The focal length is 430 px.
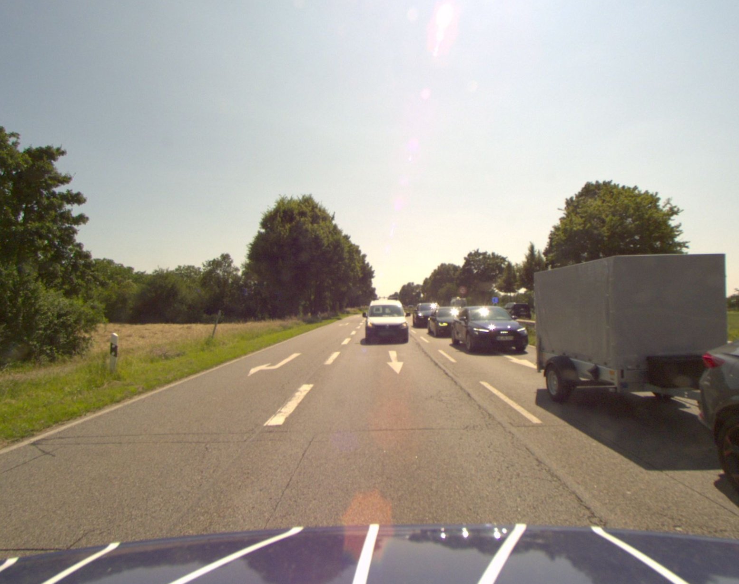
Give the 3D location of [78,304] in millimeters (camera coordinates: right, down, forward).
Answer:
(-13006, 606, 19542)

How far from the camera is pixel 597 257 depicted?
34.5 meters

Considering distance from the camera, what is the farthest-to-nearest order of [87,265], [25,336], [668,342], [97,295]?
[97,295] > [87,265] > [25,336] > [668,342]

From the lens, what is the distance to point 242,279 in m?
71.3

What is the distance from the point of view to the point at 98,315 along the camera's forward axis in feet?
68.6

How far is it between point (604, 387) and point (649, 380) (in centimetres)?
50

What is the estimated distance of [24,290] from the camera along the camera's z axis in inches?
673

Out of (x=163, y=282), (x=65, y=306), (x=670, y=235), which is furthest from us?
(x=163, y=282)

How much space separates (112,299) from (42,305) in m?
56.3

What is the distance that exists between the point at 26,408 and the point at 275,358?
698cm

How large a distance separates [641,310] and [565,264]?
134 ft

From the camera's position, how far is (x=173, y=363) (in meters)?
13.3

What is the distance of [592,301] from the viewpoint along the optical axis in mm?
5607

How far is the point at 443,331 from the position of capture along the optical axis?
19.5 m

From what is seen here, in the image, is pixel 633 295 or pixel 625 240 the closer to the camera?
pixel 633 295

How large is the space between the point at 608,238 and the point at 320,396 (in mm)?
30156

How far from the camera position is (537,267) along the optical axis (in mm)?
57779

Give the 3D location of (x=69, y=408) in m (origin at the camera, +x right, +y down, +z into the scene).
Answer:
(-5.12, 2.00, 7.41)

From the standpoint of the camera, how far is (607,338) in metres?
5.28

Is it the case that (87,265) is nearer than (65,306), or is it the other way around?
(65,306)

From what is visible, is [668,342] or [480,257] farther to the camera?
[480,257]

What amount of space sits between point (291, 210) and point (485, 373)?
123 ft

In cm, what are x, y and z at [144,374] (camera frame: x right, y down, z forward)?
(-566, 209, 1096)
